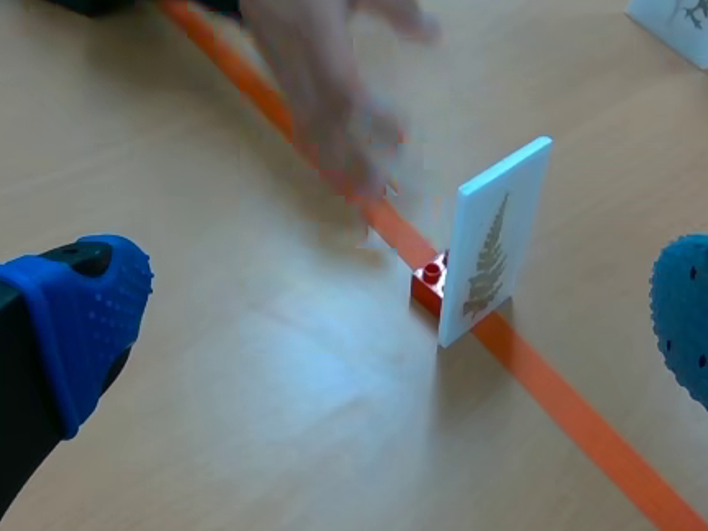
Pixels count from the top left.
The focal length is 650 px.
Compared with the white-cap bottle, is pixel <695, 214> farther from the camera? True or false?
I can't tell, because I don't see any white-cap bottle.
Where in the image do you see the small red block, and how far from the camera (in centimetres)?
<427, 283>, 34.3 cm
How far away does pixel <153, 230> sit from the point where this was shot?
37.9 cm
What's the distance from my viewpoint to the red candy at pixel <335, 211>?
I don't see the red candy anywhere in the frame.
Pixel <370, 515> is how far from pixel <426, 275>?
12.4 cm
